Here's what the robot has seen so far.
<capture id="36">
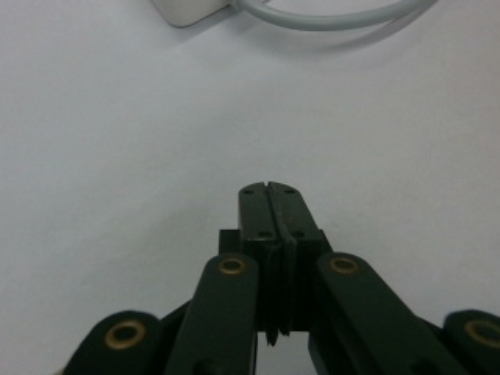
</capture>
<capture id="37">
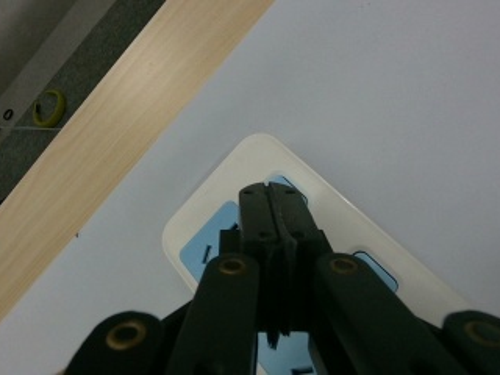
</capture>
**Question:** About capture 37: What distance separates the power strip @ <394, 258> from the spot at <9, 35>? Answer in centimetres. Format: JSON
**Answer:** {"result_cm": 200.7}

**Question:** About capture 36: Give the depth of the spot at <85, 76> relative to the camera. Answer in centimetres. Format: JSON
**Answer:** {"result_cm": 18.8}

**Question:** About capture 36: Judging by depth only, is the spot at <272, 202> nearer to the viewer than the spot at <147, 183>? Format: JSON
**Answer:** {"result": true}

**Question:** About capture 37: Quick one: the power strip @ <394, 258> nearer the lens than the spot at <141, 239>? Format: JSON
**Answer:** {"result": true}

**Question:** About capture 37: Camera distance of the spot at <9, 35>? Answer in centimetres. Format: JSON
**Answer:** {"result_cm": 155.6}

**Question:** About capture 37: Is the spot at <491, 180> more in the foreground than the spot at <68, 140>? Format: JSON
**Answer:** {"result": true}

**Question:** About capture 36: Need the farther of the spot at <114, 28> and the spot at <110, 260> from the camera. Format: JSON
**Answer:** {"result": "spot at <114, 28>"}

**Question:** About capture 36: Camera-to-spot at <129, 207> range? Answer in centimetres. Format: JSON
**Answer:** {"result_cm": 15.5}

